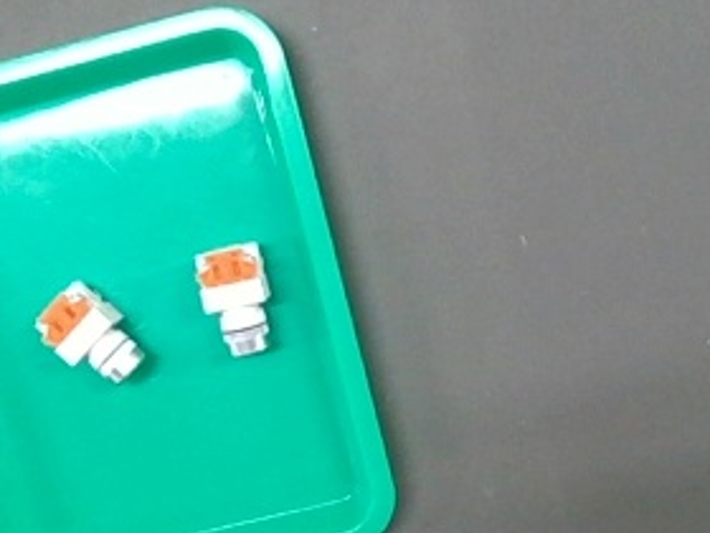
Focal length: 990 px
Q: What's the z-distance of point 188,189 from the camera? A rough figure will do.
A: Roughly 60 cm.
Q: Tell me how far it is between point 602,397 and point 675,483. A rough figure will do.
A: About 7 cm.
Q: the depth at point 602,397? A rough figure will do.
A: Estimated at 61 cm.
Q: If you measured straight from point 434,346 to point 607,156 with a ruler, what would you get? A rough figure will do.
A: Around 15 cm.
